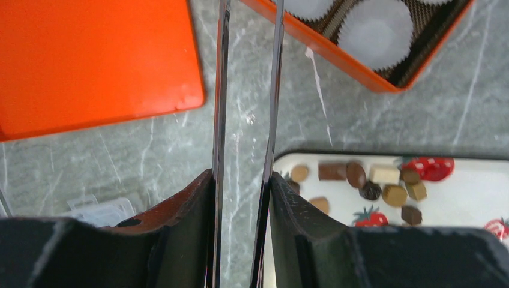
Imagine wiping the image blank with a sideways stroke beginning at the right border. Does the strawberry-print tray at (465, 183) vanish ahead of the centre point? Answer: yes
Swinging the camera right or left would put the strawberry-print tray at (465, 183) closer to the centre of view. Which is it? Answer: right
Is it false that the chocolate at (356, 174) sits right of the photo's centre? Answer: no
